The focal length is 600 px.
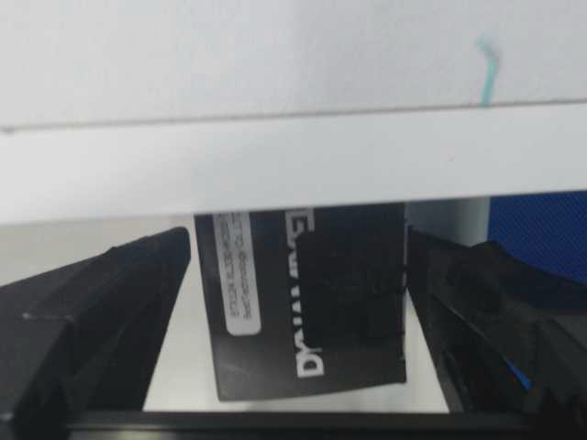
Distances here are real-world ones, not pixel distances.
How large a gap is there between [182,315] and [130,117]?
4.40 inches

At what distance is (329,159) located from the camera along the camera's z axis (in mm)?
95

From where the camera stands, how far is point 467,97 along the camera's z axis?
0.094 meters

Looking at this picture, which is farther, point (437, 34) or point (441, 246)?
point (441, 246)

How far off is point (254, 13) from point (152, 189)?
0.102 feet

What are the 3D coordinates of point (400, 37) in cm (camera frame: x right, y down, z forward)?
(1.7, -2.9, 9.0)

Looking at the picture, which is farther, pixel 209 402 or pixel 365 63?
pixel 209 402

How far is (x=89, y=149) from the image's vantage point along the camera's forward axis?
0.092 meters

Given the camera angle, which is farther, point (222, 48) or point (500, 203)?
point (500, 203)

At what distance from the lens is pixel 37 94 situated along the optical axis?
0.090m

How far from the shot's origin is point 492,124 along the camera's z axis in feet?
0.311

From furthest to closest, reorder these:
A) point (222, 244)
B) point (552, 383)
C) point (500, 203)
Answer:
point (500, 203) → point (222, 244) → point (552, 383)

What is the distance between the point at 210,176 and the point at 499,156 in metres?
0.047

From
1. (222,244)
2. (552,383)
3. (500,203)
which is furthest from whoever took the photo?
(500,203)

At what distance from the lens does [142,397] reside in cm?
12.6

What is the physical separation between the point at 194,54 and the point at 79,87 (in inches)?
0.72

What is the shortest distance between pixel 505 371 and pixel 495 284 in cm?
2.7

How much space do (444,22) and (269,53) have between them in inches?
1.05

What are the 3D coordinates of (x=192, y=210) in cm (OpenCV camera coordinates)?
(-1.6, -0.3, 9.5)

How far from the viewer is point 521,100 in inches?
3.69

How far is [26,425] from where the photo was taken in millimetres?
78

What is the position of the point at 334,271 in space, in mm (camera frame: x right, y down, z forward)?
(10, 10, 134)

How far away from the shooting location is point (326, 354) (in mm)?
141
